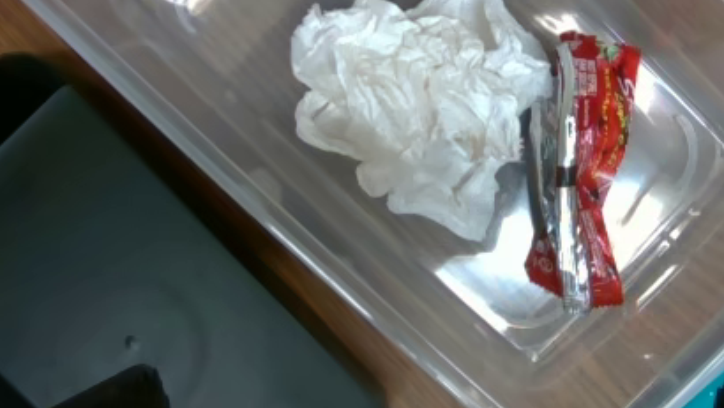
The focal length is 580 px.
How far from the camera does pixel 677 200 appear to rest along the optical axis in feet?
0.958

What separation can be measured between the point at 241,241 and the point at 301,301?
0.047 metres

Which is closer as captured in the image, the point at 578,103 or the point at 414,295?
the point at 578,103

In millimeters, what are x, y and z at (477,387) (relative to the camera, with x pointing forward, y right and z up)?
(222, 46, -72)

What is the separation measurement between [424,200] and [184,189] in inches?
5.40

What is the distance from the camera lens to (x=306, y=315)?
12.92 inches

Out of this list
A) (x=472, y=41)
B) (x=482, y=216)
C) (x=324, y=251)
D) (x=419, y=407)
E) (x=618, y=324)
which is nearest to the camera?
(x=324, y=251)

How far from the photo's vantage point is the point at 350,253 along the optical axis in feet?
1.043

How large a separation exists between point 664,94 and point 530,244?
0.109 m

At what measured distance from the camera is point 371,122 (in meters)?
0.262

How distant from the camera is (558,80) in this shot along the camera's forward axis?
10.41 inches

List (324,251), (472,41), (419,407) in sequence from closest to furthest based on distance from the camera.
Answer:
(324,251) → (472,41) → (419,407)

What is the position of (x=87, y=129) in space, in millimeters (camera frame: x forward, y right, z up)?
(329, -145, 40)

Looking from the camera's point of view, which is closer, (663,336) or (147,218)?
(663,336)

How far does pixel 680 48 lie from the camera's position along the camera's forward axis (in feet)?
0.891

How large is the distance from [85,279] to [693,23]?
34.1cm

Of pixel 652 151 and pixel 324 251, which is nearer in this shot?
pixel 324 251

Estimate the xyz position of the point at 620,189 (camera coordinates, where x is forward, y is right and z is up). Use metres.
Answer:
(0.296, 0.141, 0.008)

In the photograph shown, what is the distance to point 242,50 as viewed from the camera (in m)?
0.315

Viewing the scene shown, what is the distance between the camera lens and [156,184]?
0.329 m

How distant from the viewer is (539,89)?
0.876ft

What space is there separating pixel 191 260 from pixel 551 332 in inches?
7.97

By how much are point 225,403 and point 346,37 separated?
8.38 inches
